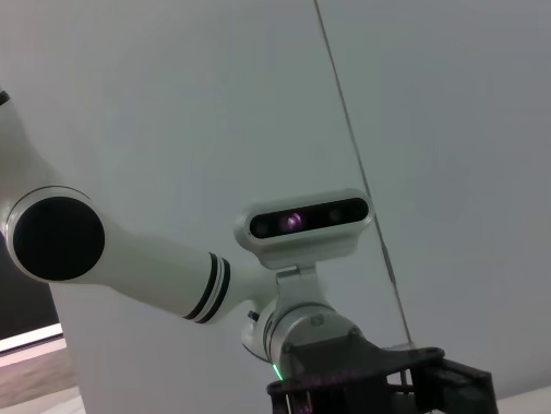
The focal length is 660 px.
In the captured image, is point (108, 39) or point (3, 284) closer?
point (108, 39)

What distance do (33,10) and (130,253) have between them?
45.5 cm

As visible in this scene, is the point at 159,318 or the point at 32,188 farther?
the point at 159,318

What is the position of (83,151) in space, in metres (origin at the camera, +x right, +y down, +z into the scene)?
(-0.232, -0.067, 0.804)

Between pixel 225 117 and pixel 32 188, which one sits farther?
pixel 225 117

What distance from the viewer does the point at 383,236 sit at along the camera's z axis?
0.80 meters

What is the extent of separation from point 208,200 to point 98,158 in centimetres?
14.2

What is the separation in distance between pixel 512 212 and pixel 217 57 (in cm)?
40.2

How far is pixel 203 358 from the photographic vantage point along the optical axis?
31.97 inches

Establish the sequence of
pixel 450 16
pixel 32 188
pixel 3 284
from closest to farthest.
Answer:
pixel 32 188 < pixel 450 16 < pixel 3 284

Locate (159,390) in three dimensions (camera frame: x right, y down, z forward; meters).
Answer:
(-0.141, 0.224, 0.815)

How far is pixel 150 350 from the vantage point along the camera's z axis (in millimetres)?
816

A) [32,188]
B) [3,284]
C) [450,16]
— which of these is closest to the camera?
[32,188]

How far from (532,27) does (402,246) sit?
0.30m

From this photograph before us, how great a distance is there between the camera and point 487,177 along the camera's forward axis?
2.620 ft

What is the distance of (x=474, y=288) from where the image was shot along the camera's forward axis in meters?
0.80

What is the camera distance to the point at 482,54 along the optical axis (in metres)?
0.79

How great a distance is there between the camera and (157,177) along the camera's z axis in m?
0.81

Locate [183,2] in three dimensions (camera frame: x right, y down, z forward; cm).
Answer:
(-11.0, -24.5, 79.3)

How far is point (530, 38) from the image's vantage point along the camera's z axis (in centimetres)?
79.1

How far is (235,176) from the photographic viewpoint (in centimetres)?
80.6

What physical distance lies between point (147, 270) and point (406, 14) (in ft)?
1.59

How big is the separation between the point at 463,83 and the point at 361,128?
0.13m
